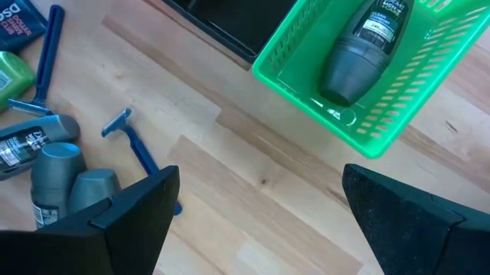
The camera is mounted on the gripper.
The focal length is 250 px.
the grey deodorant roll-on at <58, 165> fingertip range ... 0.214 m.
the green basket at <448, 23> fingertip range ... 0.211 m.
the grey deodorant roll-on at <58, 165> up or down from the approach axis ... Down.
